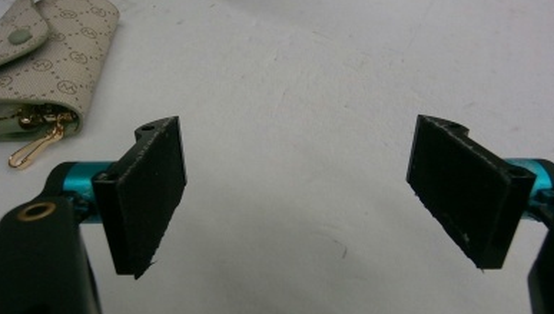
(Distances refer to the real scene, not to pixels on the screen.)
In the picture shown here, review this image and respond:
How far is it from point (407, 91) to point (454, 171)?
0.120 m

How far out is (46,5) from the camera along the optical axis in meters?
0.180

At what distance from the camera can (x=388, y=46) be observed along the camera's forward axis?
219 millimetres

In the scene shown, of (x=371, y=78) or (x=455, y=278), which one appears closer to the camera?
(x=455, y=278)

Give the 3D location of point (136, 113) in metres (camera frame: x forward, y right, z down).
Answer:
(0.170, -0.077, -0.024)

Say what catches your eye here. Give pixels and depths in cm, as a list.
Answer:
- pouch [36,48]: 15.6 cm

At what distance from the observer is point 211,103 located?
177 millimetres

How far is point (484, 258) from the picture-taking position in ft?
0.250

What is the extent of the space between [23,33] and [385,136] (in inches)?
7.65

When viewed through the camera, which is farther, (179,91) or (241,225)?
(179,91)

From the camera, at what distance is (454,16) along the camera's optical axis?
0.817 ft

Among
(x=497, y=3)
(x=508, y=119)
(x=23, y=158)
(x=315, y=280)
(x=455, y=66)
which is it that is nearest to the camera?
(x=315, y=280)

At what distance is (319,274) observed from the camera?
125 mm

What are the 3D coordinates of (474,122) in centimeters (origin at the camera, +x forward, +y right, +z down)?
(17.8, 11.3, -2.0)

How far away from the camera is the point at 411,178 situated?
0.106 meters

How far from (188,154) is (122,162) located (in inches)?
3.17

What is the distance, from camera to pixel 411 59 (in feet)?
0.693

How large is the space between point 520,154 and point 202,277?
6.75 inches
